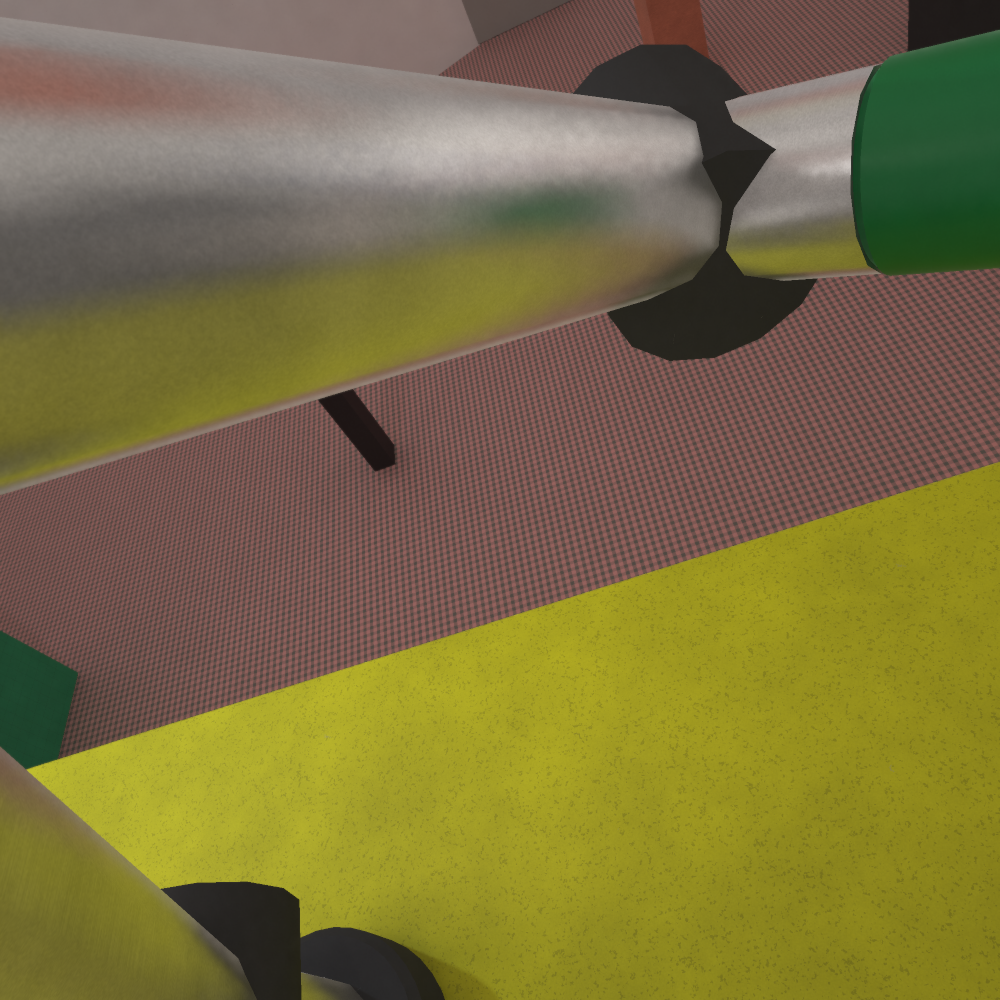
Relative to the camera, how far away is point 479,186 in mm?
148

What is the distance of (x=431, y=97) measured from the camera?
0.15 m

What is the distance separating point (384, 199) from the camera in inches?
5.04

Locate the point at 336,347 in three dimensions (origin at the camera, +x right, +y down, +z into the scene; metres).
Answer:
(-0.027, -0.025, 0.131)

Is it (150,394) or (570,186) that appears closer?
(150,394)

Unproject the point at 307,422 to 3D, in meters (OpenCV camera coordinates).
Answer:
(-0.460, -0.185, 1.909)

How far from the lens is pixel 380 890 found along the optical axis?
40.7 cm

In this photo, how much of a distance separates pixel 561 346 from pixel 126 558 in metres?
1.12

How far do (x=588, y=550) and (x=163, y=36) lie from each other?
6.627 ft

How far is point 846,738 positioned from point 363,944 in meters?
0.24

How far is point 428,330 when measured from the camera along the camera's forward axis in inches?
5.92

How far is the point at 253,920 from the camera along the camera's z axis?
280mm

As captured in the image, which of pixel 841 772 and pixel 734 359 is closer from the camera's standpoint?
pixel 841 772

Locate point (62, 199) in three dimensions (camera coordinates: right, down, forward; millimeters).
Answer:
(-48, -33, 88)

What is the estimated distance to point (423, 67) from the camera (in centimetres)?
273.6

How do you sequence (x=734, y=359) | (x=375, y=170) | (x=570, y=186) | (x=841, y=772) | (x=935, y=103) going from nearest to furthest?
1. (x=375, y=170)
2. (x=570, y=186)
3. (x=935, y=103)
4. (x=841, y=772)
5. (x=734, y=359)

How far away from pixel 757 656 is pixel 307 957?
0.845 ft

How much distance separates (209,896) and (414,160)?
256mm

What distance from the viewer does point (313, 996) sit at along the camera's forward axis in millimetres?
310

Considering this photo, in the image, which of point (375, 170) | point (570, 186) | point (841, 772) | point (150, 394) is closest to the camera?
point (150, 394)

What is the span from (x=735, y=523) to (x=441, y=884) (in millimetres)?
1030

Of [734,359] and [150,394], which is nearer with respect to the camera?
[150,394]

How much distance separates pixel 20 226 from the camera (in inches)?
3.34
